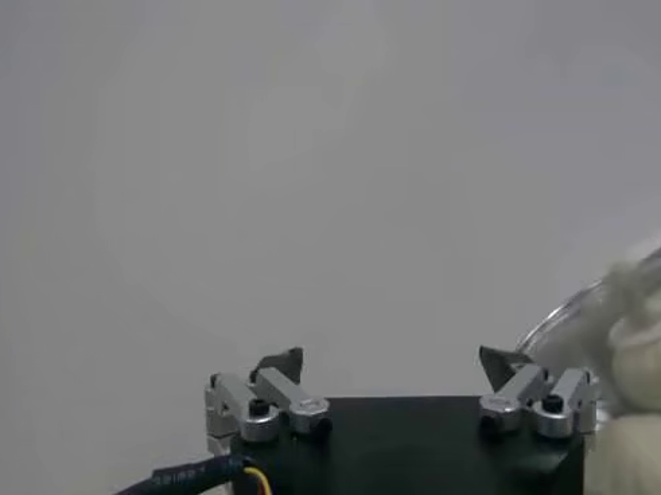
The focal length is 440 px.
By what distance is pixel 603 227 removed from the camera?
56.1cm

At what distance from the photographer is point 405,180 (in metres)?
0.569

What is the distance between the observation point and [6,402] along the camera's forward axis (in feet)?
2.002

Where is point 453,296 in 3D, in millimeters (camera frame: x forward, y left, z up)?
(578, -164, -66)

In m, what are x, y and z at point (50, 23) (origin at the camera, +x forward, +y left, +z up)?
(0.564, 0.337, 0.270)

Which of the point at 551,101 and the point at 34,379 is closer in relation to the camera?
the point at 551,101

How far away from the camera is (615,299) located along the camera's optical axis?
0.361 metres

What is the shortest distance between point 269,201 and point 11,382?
41.3 centimetres

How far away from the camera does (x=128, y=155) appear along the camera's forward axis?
58.0cm

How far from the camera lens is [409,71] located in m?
0.558

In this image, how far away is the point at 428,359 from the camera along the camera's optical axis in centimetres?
58.2

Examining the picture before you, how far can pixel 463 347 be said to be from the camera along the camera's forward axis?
578 millimetres

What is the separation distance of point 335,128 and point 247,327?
28.3cm

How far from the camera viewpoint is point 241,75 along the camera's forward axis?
1.856 feet

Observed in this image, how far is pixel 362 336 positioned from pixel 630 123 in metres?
0.455

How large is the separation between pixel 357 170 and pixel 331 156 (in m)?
0.037

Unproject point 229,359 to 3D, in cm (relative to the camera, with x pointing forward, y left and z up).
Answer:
(59.5, 13.2, -14.8)

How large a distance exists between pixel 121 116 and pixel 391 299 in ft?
1.352

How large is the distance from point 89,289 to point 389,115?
0.448 meters

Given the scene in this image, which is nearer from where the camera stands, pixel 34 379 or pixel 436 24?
pixel 436 24

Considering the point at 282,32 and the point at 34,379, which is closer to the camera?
the point at 282,32
